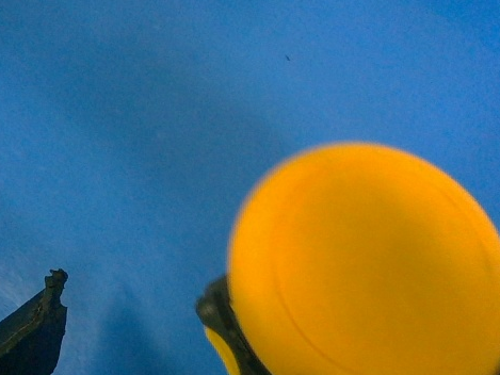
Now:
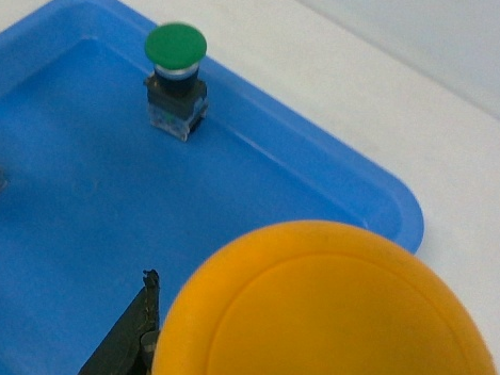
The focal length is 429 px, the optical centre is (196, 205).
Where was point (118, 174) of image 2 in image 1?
out of view
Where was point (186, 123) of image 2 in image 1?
out of view
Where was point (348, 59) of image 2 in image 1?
out of view
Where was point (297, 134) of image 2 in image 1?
out of view
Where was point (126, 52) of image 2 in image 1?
out of view
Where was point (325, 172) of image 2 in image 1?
out of view
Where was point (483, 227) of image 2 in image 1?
out of view
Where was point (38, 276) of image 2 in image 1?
[16, 119]
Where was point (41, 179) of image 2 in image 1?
out of view
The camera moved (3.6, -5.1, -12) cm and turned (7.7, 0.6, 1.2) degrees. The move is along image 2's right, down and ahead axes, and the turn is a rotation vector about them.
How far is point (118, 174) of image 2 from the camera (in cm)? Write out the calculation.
Same point in image 1: out of view, so can't triangulate
Depth by eye ≈ 29.7 cm
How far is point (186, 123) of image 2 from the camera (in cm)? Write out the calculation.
Same point in image 1: out of view, so can't triangulate
Depth by eye ≈ 29.0 cm
